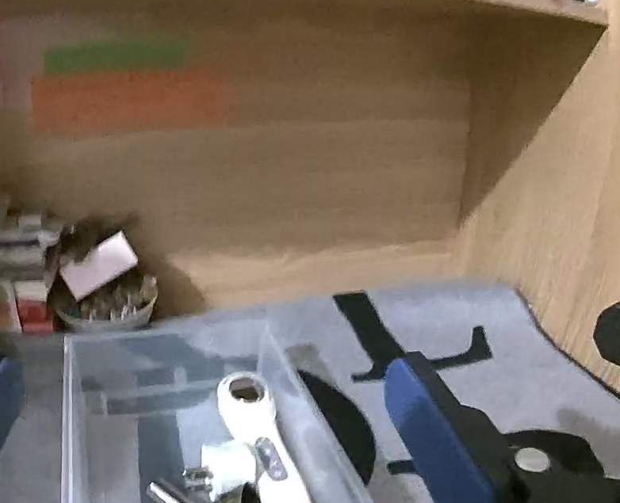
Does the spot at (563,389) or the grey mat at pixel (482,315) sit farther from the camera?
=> The grey mat at pixel (482,315)
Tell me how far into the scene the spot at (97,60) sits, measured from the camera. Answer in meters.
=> About 0.419 metres
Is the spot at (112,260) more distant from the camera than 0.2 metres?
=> Yep
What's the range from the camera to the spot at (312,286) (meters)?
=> About 0.612 metres
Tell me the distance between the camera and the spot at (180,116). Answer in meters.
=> About 0.474 metres
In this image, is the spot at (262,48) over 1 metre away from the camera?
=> Nope
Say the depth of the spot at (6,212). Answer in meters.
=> About 0.414 metres
